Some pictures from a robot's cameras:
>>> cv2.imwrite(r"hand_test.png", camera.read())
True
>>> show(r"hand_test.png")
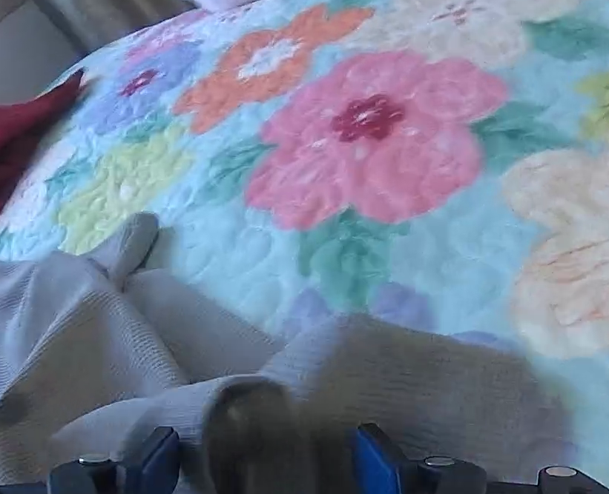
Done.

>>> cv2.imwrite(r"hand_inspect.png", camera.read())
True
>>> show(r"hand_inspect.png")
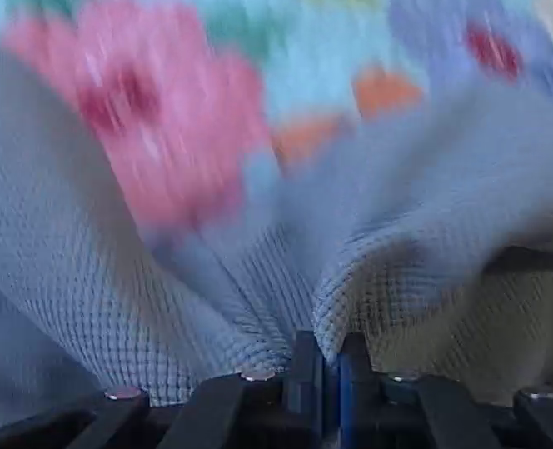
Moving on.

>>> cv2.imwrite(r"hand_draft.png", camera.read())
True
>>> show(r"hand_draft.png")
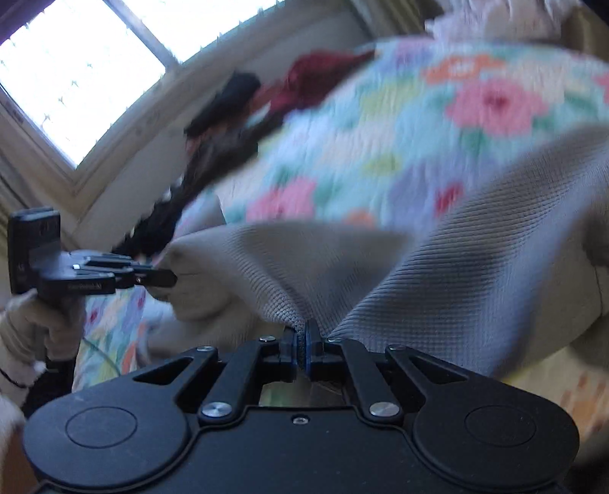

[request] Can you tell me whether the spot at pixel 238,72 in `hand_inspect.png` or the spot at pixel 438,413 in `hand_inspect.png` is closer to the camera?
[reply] The spot at pixel 438,413 in `hand_inspect.png`
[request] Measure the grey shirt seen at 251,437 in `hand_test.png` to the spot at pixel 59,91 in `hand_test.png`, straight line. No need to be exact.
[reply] 650 mm
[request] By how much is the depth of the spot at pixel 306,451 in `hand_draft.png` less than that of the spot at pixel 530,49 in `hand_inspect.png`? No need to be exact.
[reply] 363 mm
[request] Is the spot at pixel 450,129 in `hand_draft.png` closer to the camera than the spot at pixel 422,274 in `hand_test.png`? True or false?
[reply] False
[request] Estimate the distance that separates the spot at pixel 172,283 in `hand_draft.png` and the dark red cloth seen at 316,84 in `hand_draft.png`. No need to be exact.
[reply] 635 mm
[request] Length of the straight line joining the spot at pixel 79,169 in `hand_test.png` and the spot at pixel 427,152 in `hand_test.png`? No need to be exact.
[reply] 340 mm
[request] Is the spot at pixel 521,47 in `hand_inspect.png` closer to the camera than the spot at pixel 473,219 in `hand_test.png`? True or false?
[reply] False
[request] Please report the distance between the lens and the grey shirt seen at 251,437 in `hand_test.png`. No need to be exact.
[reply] 132 mm
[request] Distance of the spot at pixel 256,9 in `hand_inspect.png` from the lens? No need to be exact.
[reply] 355 mm
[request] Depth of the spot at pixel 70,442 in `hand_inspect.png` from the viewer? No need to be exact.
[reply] 85 mm
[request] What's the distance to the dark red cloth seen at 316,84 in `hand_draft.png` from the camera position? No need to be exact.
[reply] 623 mm
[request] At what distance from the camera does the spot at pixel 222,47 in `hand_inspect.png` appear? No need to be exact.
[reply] 331 mm
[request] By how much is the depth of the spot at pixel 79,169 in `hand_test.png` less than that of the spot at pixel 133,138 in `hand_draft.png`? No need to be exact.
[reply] 517 mm
